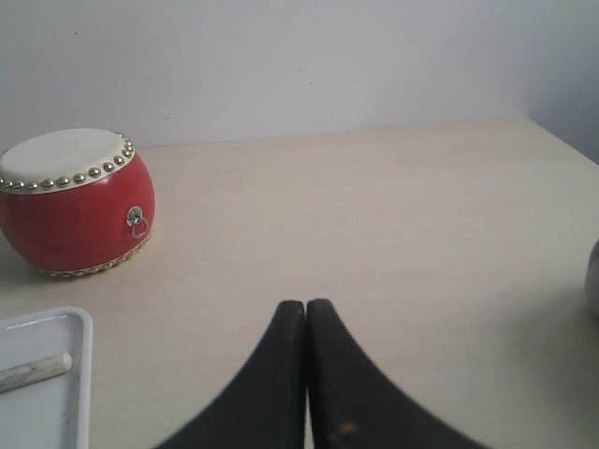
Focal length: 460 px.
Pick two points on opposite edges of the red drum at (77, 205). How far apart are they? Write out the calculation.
Real size ≈ 13.9 cm
Opposite edges: (77, 129), (77, 275)
Size in the image = 275 - 129 = 146 px
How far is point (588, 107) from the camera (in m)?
0.689
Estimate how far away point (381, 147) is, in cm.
63.0
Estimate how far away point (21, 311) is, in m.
0.380
